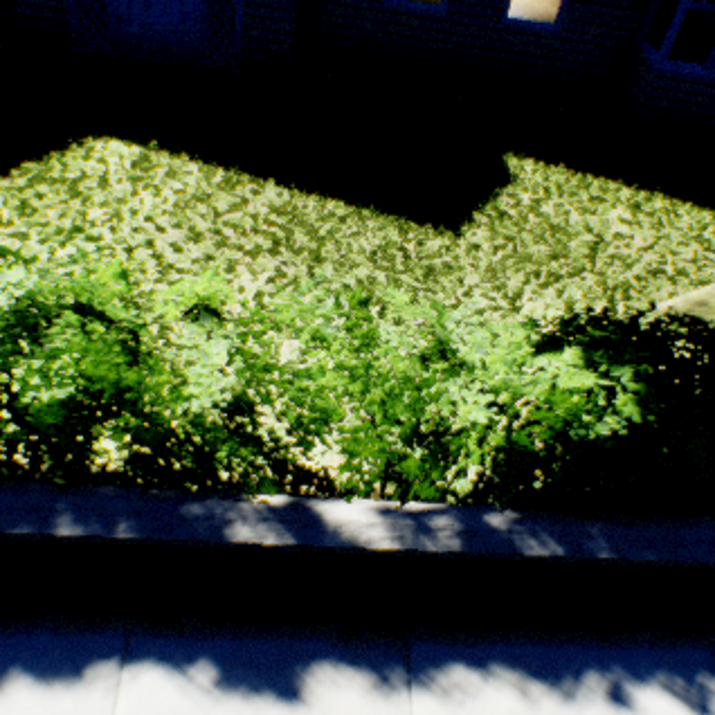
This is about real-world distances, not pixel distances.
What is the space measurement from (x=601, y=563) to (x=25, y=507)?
3.64 metres

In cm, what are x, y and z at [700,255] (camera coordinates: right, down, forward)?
(451, -136, 930)

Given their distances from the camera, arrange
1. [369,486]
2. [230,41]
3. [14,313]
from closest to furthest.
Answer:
[14,313] < [369,486] < [230,41]

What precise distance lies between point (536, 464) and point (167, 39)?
9.42 meters

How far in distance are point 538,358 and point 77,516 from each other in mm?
3036

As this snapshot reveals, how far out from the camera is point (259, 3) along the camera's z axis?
1064 centimetres

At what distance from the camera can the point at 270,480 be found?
4557 millimetres

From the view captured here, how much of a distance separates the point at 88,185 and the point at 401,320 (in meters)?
4.02

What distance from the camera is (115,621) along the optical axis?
4.67 meters

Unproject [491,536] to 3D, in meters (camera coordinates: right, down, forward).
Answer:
(0.87, 1.15, 4.68)

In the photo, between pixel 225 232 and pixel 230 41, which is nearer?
pixel 225 232

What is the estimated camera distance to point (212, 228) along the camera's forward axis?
8039 millimetres

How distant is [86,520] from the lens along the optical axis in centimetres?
435

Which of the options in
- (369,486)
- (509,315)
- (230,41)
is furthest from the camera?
(230,41)

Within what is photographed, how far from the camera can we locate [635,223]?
379 inches

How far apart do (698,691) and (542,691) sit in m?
1.11

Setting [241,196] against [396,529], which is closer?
[396,529]

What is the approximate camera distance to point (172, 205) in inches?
325

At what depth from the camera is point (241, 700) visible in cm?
443

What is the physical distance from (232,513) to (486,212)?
598cm

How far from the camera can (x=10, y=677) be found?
4.34m

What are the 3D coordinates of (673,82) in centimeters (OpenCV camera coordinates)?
(524, -458, 1166)

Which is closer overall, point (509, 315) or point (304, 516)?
point (304, 516)
